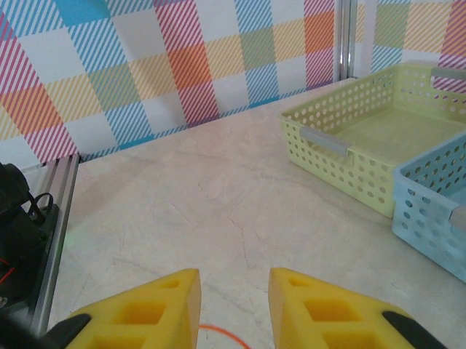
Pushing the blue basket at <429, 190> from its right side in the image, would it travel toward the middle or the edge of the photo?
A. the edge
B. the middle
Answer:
B
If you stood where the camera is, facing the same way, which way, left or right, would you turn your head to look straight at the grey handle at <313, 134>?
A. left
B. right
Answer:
B
